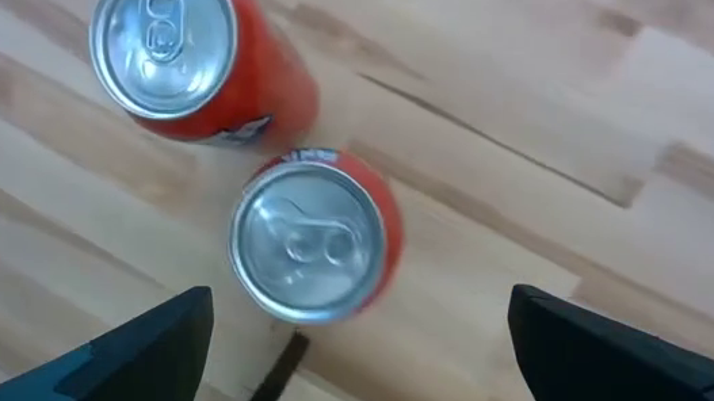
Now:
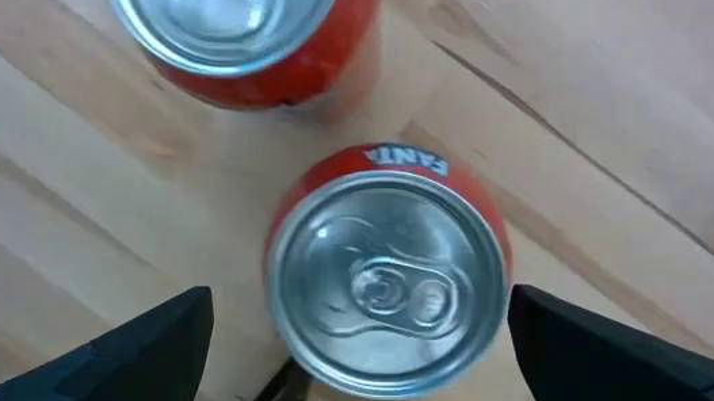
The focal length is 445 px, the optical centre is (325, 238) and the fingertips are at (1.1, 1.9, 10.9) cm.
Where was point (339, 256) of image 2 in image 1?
[274, 226]
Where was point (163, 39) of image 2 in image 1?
[136, 102]
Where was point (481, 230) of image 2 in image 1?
[363, 193]
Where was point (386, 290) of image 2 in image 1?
[309, 244]
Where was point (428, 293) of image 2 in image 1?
[337, 241]
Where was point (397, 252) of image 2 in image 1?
[311, 217]
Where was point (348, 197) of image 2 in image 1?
[273, 186]
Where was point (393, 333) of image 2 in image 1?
[319, 274]
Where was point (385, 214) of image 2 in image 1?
[300, 194]
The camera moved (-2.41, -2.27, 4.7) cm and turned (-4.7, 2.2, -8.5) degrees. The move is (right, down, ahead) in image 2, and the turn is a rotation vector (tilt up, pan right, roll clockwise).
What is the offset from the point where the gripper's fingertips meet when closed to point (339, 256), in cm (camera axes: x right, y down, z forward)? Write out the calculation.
In image 1: (274, 226)
Lens distortion: small
Without the rotation = (274, 226) rotated by (4.7, -2.2, 8.5) degrees = (261, 180)
Disparity in x = 261 - 339 = -78 px
Pixels from centre = 261 - 325 = -64 px
Depth = (focal length * move right - pixels from centre * move ahead) / disparity = (445 * (-2.41) - (-64) * 4.7) / (-78) = (-1072.45 - (-300.8)) / (-78) = -771.65 / (-78) = 9.9 cm
Right of the camera = (x - centre x) * depth / focal length = (339 - 325) * 9.9 / 445 = 0.3 cm
Down from the camera = (y - centre y) * depth / focal length = (256 - 238) * 9.9 / 445 = 0.4 cm
Offset = (right, down, depth) - fingertips = (0.3, 0.4, 9.9) - (1.1, 1.9, 10.9) = (-0.8, -1.5, -1.0) cm
Between the fingers? maybe
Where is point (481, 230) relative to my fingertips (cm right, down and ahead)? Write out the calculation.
In image 1: (363, 193)
Lens distortion: small
Without the rotation = (363, 193) rotated by (4.7, -2.2, 8.5) degrees = (355, 161)
Disparity in x = 355 - 481 = -126 px
Pixels from centre = 355 - 325 = 30 px
Depth = (focal length * move right - pixels from centre * move ahead) / disparity = (445 * (-2.41) - 30 * 4.7) / (-126) = (-1072.45 - 141) / (-126) = -1213.45 / (-126) = 9.6 cm
Right of the camera = (x - centre x) * depth / focal length = (481 - 325) * 9.6 / 445 = 3.4 cm
Down from the camera = (y - centre y) * depth / focal length = (230 - 238) * 9.6 / 445 = -0.2 cm
Offset = (right, down, depth) - fingertips = (3.4, -0.2, 9.6) - (1.1, 1.9, 10.9) = (2.3, -2.1, -1.3) cm
Between the fingers? no
